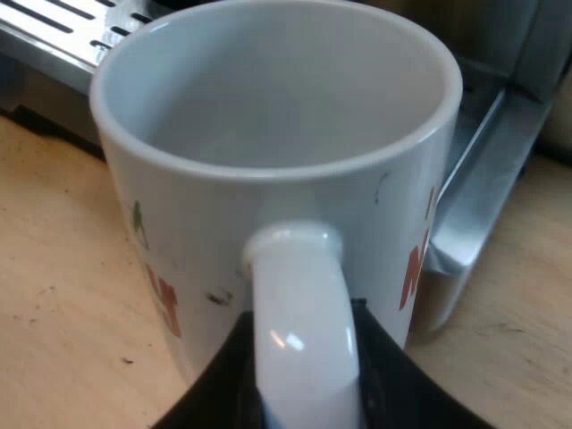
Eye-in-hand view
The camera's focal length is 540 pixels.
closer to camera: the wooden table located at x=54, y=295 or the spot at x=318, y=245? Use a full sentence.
Measured from the camera, the closer of the wooden table located at x=54, y=295 and the spot at x=318, y=245 is the spot at x=318, y=245.
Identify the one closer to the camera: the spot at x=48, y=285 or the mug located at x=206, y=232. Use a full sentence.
Of the spot at x=48, y=285 and the mug located at x=206, y=232, the lower depth value goes to the mug located at x=206, y=232.
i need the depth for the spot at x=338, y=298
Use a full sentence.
Looking through the camera, the spot at x=338, y=298 is about 0.089 metres away.
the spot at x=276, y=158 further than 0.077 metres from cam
Yes
